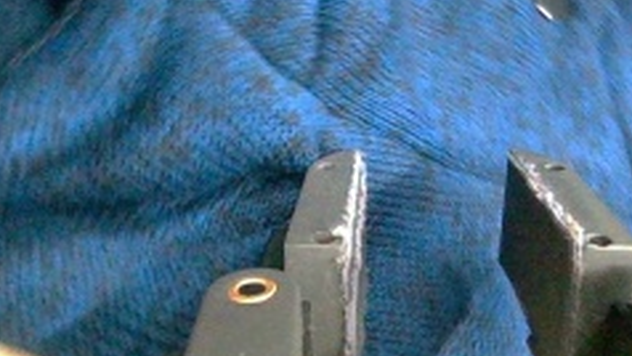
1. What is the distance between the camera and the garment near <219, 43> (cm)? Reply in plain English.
The garment near <219, 43> sits about 11.3 cm away.
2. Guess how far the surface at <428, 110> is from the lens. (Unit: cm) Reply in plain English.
13.2 cm, roughly.
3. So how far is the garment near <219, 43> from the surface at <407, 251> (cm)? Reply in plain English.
Roughly 5.6 cm.
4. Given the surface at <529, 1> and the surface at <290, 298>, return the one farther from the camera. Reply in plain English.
That would be the surface at <529, 1>.
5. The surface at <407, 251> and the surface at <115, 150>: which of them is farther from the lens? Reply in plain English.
Probably the surface at <407, 251>.
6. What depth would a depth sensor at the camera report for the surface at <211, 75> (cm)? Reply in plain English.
About 10.7 cm from the camera.
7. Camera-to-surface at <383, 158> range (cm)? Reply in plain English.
Depth: 12.4 cm.
